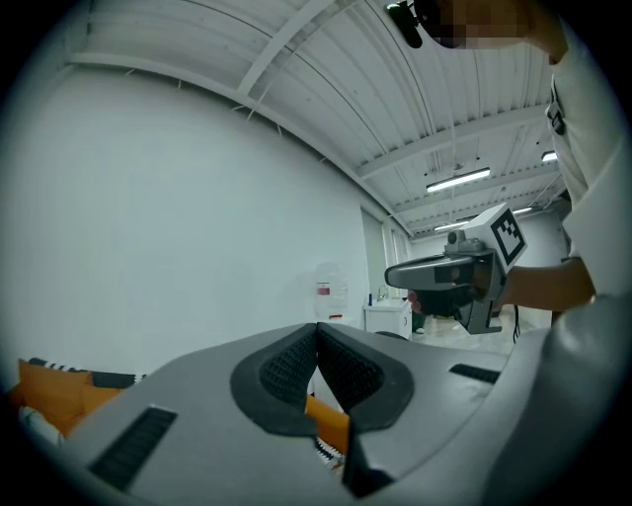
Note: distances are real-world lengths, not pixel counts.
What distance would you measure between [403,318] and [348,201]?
1.999 m

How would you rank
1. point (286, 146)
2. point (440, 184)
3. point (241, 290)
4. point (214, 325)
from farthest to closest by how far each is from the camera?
1. point (440, 184)
2. point (286, 146)
3. point (241, 290)
4. point (214, 325)

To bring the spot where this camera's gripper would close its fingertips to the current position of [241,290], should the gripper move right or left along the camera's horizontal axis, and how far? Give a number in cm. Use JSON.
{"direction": "left", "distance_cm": 52.5}

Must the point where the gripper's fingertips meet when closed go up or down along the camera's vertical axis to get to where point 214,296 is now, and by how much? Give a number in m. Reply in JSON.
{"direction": "down", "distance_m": 0.247}

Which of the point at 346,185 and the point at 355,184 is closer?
the point at 346,185

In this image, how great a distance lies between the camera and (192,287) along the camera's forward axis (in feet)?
2.432

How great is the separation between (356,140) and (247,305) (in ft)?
7.812

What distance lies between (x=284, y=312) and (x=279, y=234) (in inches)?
26.32

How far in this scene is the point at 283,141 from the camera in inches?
59.80

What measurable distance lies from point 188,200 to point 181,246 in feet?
1.037

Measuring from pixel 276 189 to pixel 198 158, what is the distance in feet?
2.352

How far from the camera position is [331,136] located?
1.749 meters

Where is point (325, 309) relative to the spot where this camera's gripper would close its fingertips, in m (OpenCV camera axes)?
(0.077, 0.470, 1.146)

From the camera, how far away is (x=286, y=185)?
1445 mm

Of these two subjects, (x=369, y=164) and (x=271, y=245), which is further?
(x=369, y=164)

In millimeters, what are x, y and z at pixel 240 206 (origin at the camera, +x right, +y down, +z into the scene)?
(-581, -342, 1063)

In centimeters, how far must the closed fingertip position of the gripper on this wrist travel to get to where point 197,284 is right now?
99.7

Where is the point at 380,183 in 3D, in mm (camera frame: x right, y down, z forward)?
(1361, -1401, 2839)

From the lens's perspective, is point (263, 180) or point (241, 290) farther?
point (263, 180)

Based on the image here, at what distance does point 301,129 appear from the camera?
1.432 metres

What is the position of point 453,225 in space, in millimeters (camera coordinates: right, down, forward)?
(5219, -920, 4434)

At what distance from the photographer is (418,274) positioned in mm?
158

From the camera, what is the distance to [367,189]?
266.5cm

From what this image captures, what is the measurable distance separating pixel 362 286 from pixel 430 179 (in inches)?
106.10

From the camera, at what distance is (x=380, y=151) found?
1.984m

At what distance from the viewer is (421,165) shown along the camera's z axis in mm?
2189

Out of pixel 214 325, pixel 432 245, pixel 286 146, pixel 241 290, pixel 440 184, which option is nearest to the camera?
pixel 214 325
